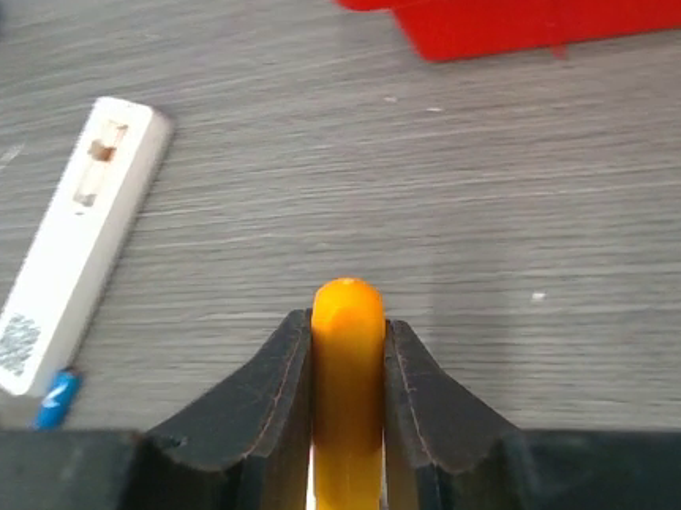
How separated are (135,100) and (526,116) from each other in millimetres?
206

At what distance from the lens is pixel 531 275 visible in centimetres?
22.8

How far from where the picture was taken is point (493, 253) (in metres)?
0.235

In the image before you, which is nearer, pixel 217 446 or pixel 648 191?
pixel 217 446

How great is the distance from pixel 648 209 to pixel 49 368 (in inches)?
10.49

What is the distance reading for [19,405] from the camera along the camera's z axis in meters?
0.311

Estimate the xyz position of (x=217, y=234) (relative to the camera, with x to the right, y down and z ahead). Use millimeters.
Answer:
(-57, -9, 290)

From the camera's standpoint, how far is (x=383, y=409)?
131mm

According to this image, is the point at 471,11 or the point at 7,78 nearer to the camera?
the point at 471,11

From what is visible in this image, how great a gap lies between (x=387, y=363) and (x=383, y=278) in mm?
140

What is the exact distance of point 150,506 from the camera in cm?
3.9

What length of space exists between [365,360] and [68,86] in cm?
30.8

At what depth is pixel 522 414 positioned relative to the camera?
217 millimetres

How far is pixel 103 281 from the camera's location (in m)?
0.304

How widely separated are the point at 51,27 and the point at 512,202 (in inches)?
12.00

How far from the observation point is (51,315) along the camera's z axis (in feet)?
0.952

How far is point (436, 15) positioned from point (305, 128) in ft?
0.281

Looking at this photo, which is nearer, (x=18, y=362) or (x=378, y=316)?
(x=378, y=316)

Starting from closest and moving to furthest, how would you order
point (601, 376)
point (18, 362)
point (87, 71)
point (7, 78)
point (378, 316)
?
1. point (378, 316)
2. point (601, 376)
3. point (18, 362)
4. point (87, 71)
5. point (7, 78)

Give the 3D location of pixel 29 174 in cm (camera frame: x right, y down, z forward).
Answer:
(-17.5, -4.5, 35.2)

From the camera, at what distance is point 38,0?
0.391 meters

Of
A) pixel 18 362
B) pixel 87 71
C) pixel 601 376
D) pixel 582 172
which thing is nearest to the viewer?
pixel 601 376

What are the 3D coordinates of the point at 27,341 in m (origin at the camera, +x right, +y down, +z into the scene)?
(-0.146, 0.041, 0.291)
